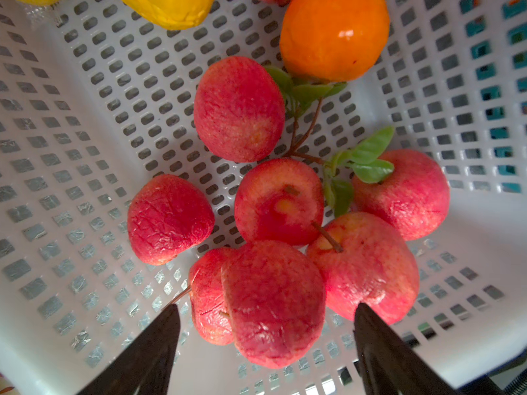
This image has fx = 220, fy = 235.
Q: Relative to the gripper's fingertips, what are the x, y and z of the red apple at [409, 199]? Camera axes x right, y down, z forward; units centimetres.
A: (8.9, -4.6, 4.0)
